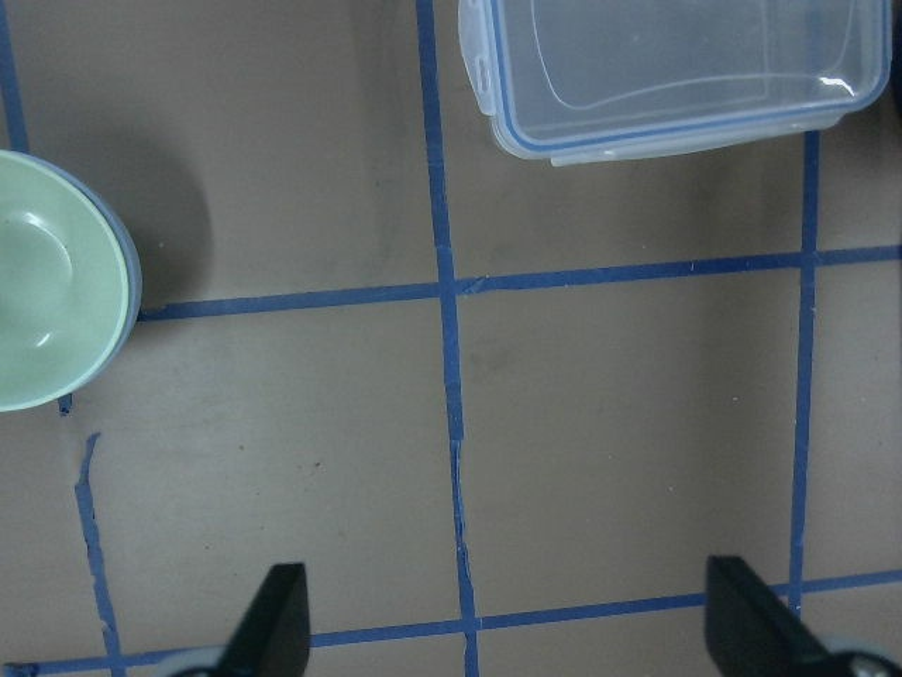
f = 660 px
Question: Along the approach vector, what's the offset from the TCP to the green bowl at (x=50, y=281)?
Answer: About 23.9 cm

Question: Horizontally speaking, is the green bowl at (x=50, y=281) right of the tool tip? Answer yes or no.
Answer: No

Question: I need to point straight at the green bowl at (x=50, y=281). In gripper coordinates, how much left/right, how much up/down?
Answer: Left: 25.5 cm, then up: 6.6 cm

